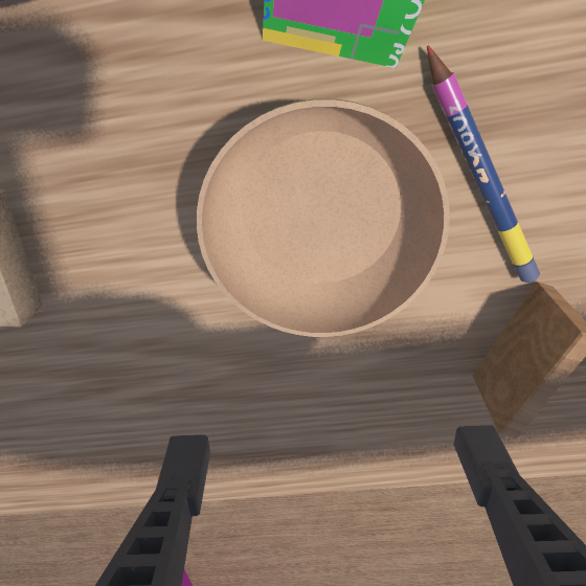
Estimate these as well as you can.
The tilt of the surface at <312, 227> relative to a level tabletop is 0°.
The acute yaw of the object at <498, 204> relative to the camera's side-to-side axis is 57°.
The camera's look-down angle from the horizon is 60°.
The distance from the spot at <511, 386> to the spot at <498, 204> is 77 mm.
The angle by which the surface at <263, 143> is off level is 44°.
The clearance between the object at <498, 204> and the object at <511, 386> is 6 mm.
